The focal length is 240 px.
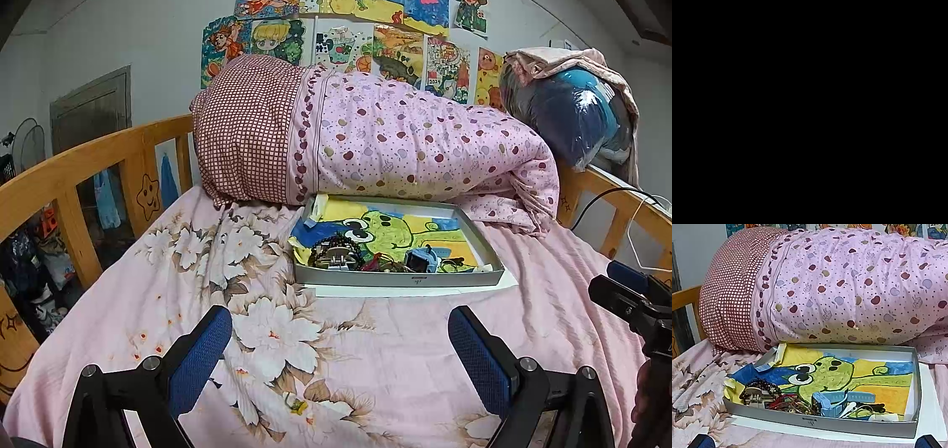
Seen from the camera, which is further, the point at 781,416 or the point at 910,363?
the point at 910,363

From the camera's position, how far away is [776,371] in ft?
1.83

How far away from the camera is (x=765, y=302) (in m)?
0.58

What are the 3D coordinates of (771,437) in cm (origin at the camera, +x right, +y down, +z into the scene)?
(-6.3, 16.0, 35.2)

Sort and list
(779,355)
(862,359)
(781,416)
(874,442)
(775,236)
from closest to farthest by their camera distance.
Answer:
1. (874,442)
2. (781,416)
3. (862,359)
4. (779,355)
5. (775,236)

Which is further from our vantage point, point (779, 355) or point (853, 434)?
point (779, 355)

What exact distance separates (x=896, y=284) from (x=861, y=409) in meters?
0.25

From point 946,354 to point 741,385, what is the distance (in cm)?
45.6

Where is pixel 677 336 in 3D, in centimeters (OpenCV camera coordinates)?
(-107.5, -2.8, 173.2)

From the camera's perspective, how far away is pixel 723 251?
741mm

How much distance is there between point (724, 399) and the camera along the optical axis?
41.7 cm

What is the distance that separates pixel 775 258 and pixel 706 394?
396 millimetres

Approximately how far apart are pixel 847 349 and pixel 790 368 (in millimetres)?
145

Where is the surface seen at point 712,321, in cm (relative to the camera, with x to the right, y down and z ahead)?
(-28.4, -4.8, 65.7)

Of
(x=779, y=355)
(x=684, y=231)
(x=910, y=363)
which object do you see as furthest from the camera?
(x=684, y=231)

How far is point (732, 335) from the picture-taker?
650 mm

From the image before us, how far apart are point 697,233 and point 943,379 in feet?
5.09

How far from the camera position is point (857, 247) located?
0.57 metres

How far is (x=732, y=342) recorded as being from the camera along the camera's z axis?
26.91 inches

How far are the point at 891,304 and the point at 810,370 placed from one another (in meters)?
0.23

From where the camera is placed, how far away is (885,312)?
46.2 centimetres

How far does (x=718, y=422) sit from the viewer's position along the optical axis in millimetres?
398

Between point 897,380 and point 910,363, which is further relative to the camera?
point 910,363
